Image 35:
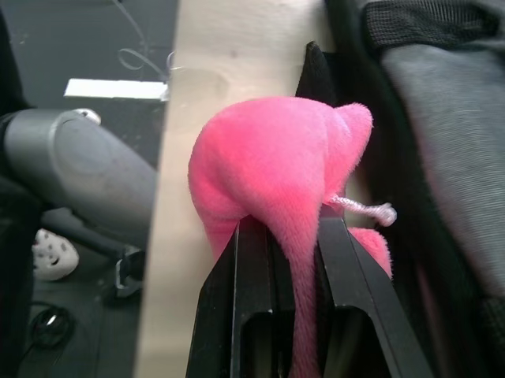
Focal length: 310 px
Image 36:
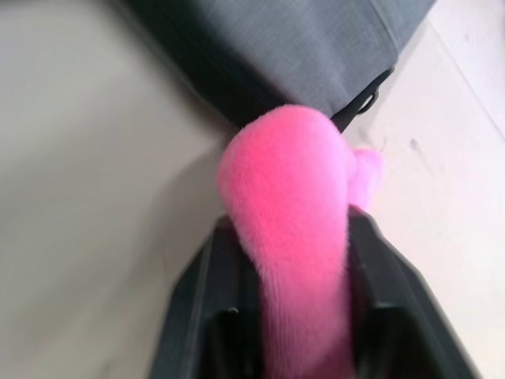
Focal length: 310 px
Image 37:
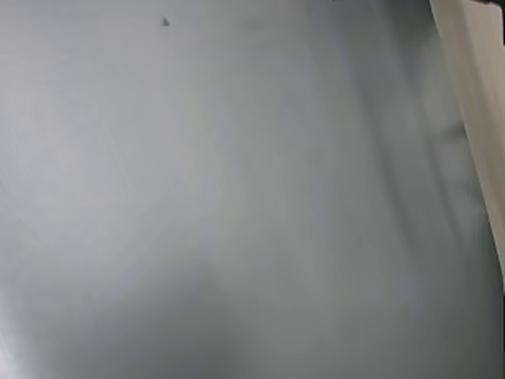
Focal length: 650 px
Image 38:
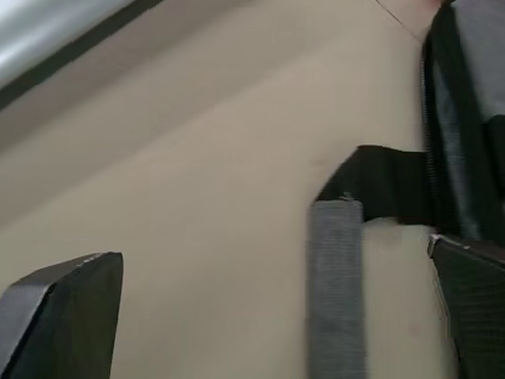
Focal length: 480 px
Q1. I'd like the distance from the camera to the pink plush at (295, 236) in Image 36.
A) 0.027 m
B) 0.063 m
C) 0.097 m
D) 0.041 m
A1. B) 0.063 m

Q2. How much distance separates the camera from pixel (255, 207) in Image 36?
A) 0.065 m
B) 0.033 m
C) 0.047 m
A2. A) 0.065 m

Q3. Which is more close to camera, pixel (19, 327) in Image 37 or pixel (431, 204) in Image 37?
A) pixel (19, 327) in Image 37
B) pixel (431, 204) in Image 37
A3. A) pixel (19, 327) in Image 37

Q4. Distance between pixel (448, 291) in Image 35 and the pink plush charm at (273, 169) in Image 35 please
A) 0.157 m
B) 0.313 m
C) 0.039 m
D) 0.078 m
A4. D) 0.078 m

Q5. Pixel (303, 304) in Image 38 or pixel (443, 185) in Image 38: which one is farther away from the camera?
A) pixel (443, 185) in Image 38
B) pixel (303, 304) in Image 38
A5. A) pixel (443, 185) in Image 38

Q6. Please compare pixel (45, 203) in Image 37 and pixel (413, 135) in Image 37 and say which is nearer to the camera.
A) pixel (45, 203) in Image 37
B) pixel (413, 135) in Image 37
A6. A) pixel (45, 203) in Image 37

